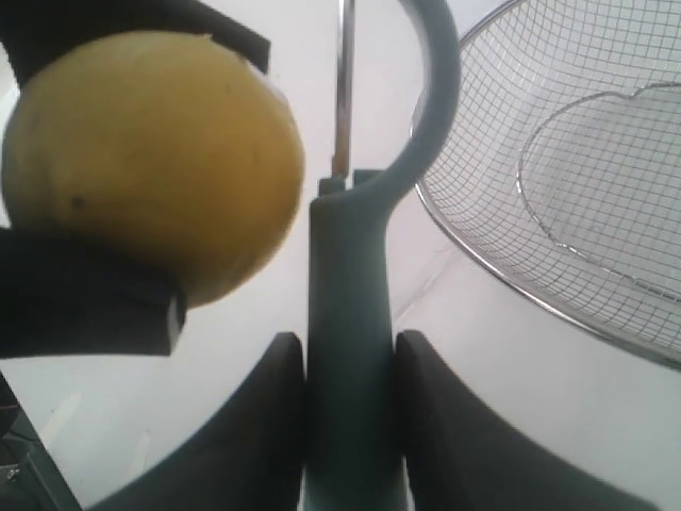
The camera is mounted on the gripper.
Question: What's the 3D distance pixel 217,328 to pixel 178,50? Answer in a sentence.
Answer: Measured point to point, pixel 217,328 and pixel 178,50 are 33.1 centimeters apart.

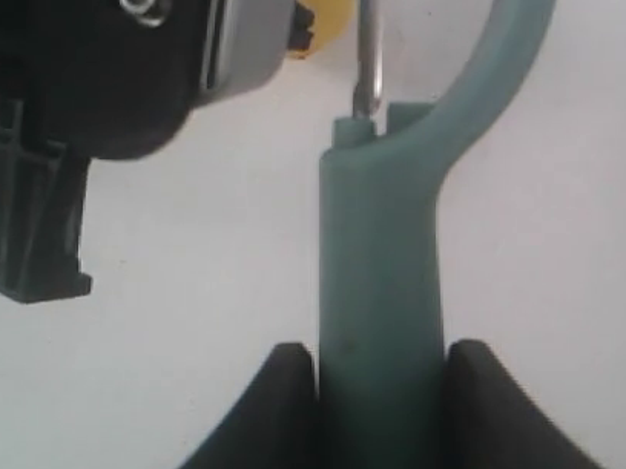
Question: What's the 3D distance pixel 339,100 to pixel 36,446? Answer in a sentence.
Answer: Measured point to point, pixel 339,100 and pixel 36,446 are 19.3 centimeters apart.

